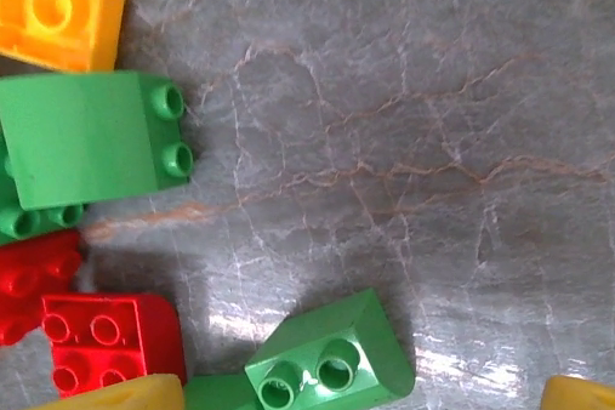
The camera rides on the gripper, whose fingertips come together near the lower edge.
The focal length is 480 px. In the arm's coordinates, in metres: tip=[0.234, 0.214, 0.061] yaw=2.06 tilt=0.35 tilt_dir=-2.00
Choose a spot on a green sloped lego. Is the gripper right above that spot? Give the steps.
Green sloped lego: at (330, 359)
Going straight down, the gripper lands at: (387, 338)
Gap right in the picture ≈ -0.012 m
Gap up in the picture ≈ -0.001 m
Picture right, in the arm's axes = (cos(yaw), sin(yaw)) = (cos(2.06), sin(2.06)) = (-0.470, 0.883)
Picture up, in the arm's axes = (-sin(yaw), cos(yaw)) = (-0.883, -0.470)
Move = gap right × picture right + gap up × picture up = -0.012 × (-0.470, 0.883) + (-0.001) × (-0.883, -0.470) = (0.007, -0.010) m
Target = tip + move = (0.234, 0.214) + (0.007, -0.010) = (0.241, 0.204) m
Distance to move = √(0.007² + (-0.010)²) = 0.012 m
Lined up (within 0.02 m)? 0.012 < 0.02, so yes
